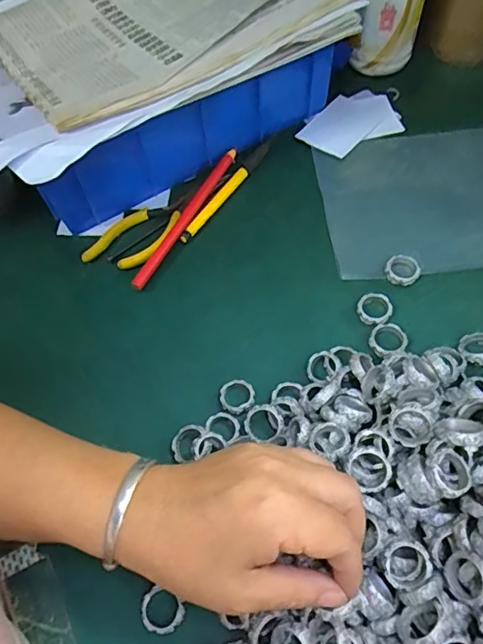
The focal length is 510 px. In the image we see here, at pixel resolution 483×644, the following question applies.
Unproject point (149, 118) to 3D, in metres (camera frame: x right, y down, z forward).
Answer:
(-0.065, -0.144, 0.363)

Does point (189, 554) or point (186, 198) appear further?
point (186, 198)

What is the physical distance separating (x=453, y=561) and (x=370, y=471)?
0.060 metres

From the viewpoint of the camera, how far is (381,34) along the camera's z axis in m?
0.476

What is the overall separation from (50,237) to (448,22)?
16.16 inches

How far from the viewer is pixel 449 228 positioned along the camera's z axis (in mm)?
417

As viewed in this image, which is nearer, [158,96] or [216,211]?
[158,96]

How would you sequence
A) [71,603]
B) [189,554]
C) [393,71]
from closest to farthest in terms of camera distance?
[189,554] < [71,603] < [393,71]

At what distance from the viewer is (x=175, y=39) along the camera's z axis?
40.1 cm

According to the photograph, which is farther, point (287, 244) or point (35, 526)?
point (287, 244)

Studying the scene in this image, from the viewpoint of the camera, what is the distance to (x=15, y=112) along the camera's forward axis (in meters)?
0.380

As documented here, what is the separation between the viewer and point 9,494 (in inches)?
9.50

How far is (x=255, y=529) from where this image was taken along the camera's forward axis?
0.220 metres

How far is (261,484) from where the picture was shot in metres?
0.228

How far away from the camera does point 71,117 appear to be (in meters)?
0.351

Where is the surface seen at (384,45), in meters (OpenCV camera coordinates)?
(0.133, -0.258, 0.482)

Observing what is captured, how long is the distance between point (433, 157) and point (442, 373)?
0.225m

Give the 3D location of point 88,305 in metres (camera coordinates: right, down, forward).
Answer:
(-0.121, -0.013, 0.402)

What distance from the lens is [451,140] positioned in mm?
462

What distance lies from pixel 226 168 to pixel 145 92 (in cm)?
10.3

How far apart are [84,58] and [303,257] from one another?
233mm

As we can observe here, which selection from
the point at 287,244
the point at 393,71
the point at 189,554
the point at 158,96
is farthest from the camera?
the point at 393,71

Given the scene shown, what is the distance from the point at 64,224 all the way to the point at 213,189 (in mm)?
132
